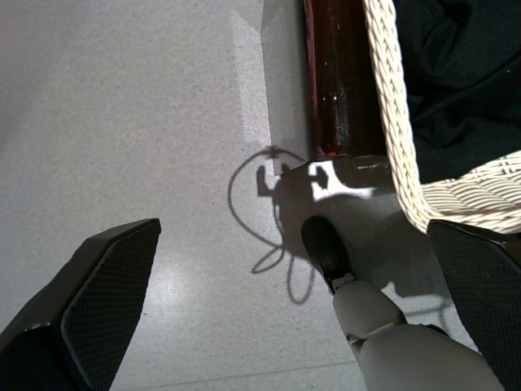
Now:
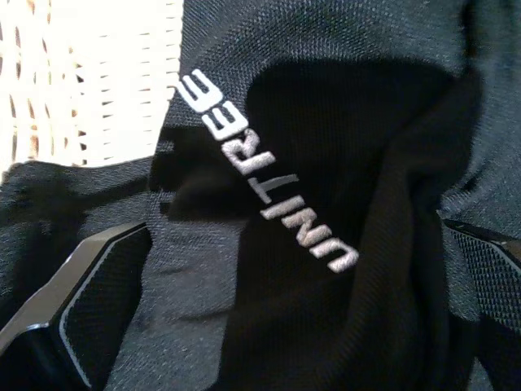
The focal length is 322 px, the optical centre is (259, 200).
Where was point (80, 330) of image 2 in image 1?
on the gripper
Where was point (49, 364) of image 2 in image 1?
on the gripper
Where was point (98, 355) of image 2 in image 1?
on the gripper
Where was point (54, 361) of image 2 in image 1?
on the gripper
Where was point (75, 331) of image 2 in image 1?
on the gripper
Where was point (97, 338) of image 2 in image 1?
on the gripper
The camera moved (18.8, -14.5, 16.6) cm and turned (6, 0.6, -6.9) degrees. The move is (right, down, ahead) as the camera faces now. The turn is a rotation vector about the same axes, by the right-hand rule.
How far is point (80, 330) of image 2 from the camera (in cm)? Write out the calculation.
Match in image 1: it moves with the camera, so can't triangulate
Estimated depth ≈ 6.8 cm
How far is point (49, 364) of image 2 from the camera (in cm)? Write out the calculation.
Match in image 1: it moves with the camera, so can't triangulate
Estimated depth ≈ 6.2 cm
